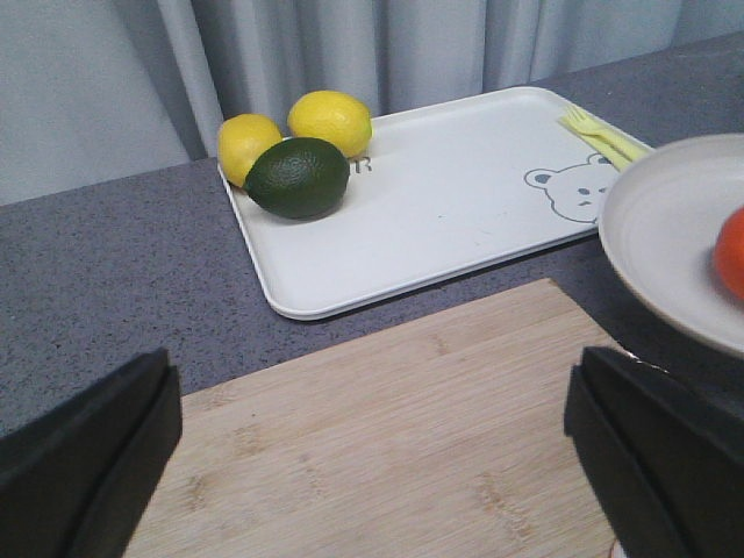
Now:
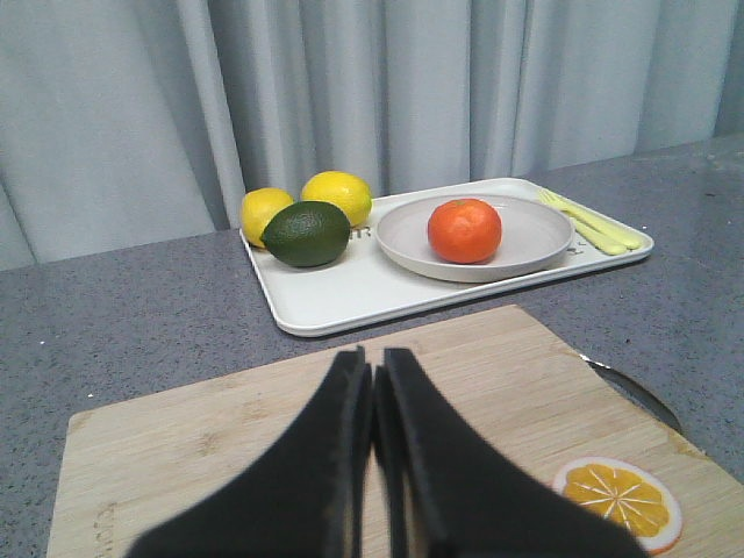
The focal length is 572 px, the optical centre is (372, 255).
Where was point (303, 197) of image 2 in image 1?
[292, 124]
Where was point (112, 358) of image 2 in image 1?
[78, 350]
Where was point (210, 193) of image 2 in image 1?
[180, 116]
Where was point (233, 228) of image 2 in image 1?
[210, 157]
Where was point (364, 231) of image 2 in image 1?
[364, 164]
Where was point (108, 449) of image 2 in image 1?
hidden
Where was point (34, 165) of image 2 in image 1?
out of view
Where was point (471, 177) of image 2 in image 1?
[484, 86]
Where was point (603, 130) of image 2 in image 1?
[640, 22]
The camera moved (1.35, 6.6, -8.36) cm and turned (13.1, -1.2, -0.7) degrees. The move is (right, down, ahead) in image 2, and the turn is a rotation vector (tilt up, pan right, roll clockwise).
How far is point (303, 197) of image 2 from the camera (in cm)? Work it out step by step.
In image 1: (292, 124)
Lens distortion: small
Corrected for the turn = (292, 124) rotated by (-13.1, 1.2, 0.7) degrees = (307, 256)
Parallax in y = 256 − 197 = 59 px
Pixels from centre = 256 − 255 = 1 px
Depth = (focal length × move down − pixels from centre × move ahead) ÷ parallax = (572 × 6.6 − 1 × (-8.36)) ÷ 59 = (3775.2 − (-8.36)) ÷ 59 = 3783.56 ÷ 59 = 64.1 cm
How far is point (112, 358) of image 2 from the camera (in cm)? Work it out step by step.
In image 1: (78, 350)
Lens distortion: small
Corrected for the turn = (78, 350) rotated by (-13.1, 1.2, 0.7) degrees = (72, 487)
Parallax in y = 487 − 358 = 129 px
Pixels from centre = 487 − 255 = 232 px
Depth = (focal length × move down − pixels from centre × move ahead) ÷ parallax = (572 × 6.6 − 232 × (-8.36)) ÷ 129 = (3775.2 − (-1939.52)) ÷ 129 = 5714.72 ÷ 129 = 44.3 cm
